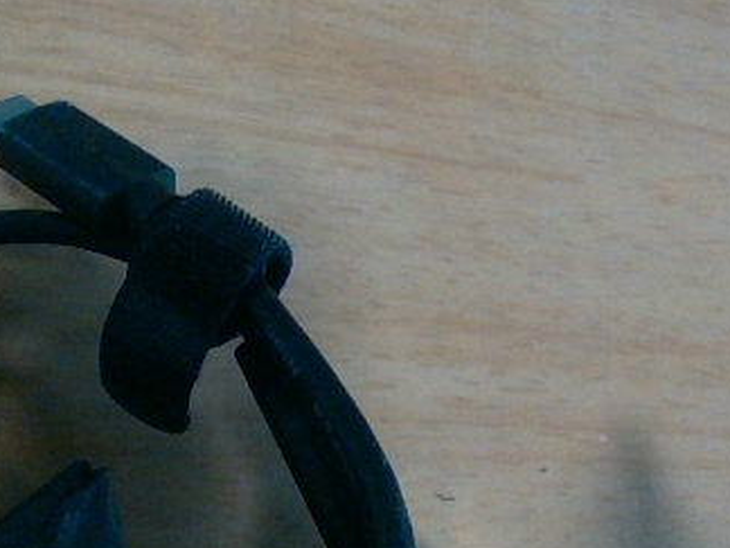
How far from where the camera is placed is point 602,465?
0.141 meters

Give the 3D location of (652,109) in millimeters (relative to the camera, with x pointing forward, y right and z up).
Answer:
(185, 59, 34)

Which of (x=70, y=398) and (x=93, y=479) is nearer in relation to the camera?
(x=93, y=479)

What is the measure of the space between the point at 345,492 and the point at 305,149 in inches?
2.74

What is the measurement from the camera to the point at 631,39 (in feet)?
0.634

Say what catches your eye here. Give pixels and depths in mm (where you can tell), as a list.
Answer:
- strap [185,296]: 101 mm
- black cord [327,445]

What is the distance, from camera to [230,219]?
107mm

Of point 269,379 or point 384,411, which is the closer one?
point 269,379

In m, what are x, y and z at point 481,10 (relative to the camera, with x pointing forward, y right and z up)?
(0.180, 0.023, 0.052)

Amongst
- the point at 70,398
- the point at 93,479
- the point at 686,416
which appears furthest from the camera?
the point at 686,416

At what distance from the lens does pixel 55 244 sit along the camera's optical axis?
5.22 inches

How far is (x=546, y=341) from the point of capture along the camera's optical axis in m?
0.148

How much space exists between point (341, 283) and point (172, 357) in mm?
45

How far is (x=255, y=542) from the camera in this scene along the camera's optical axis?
0.397 feet

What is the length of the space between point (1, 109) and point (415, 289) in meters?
0.070

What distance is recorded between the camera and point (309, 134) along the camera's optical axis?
0.154 meters

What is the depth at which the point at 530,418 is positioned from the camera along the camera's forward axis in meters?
0.140

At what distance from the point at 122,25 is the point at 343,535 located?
9.7 cm
